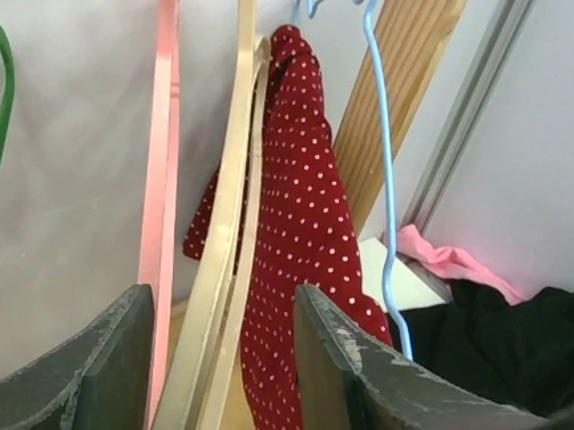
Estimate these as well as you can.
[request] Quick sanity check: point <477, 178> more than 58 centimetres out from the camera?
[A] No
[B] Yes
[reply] [B]
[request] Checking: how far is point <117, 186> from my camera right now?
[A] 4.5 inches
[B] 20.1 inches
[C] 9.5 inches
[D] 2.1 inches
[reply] [B]
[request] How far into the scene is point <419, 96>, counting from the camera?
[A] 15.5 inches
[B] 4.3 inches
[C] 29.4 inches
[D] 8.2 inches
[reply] [A]
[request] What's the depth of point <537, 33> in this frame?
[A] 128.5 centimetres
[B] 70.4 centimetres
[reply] [B]
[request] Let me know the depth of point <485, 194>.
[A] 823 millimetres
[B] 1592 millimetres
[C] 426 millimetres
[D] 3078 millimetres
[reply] [A]
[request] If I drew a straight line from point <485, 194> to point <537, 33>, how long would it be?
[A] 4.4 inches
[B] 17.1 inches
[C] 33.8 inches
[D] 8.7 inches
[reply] [D]
